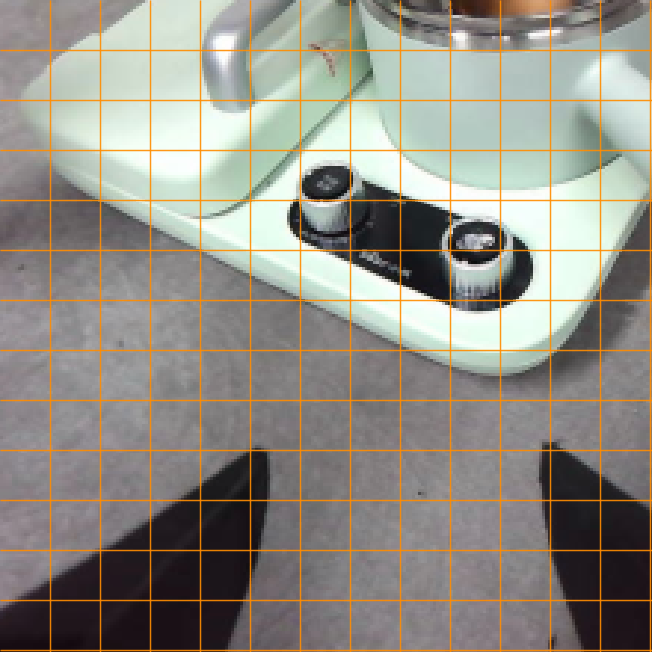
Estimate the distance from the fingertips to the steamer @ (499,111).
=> 8.1 in
